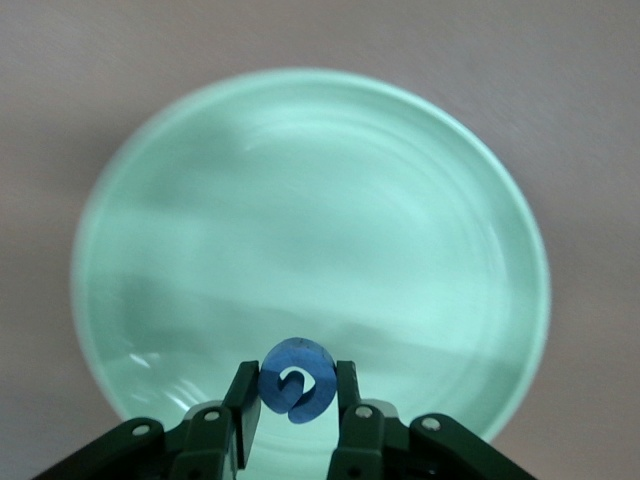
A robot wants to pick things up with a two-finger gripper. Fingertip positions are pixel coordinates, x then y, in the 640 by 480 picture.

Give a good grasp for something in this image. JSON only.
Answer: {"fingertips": [[294, 53], [299, 152]]}

